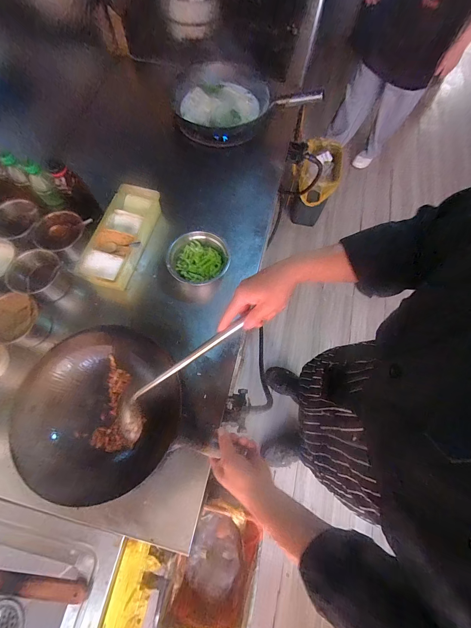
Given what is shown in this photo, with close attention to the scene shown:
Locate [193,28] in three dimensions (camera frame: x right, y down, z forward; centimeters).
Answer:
(-15.4, -104.1, 101.2)

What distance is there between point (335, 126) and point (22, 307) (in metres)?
2.076

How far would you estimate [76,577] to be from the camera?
0.601 m

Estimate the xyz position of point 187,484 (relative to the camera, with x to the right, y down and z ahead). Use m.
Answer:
(-0.108, 0.384, 0.623)

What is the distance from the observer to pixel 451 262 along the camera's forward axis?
0.385 metres

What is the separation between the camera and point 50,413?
2.049 feet

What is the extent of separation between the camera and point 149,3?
0.960 m

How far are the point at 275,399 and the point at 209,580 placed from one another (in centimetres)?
71.3

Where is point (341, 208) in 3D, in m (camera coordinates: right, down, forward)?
(0.802, -0.793, 2.091)

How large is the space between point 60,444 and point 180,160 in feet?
2.976

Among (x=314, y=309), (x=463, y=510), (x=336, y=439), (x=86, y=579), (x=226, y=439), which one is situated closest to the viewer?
(x=463, y=510)

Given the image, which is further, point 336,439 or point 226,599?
point 226,599

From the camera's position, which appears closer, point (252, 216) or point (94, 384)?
point (94, 384)

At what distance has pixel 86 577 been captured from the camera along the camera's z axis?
0.606m

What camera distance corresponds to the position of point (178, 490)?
617mm

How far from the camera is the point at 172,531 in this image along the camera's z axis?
58.2 cm

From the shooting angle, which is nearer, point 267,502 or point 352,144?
point 267,502

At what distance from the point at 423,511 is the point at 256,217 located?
797 millimetres

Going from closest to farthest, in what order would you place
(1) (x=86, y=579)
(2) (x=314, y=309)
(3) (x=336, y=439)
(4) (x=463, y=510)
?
(4) (x=463, y=510) → (3) (x=336, y=439) → (1) (x=86, y=579) → (2) (x=314, y=309)

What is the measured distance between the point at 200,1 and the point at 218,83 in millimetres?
248

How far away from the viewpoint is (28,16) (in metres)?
1.107

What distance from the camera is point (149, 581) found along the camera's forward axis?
81.7 centimetres
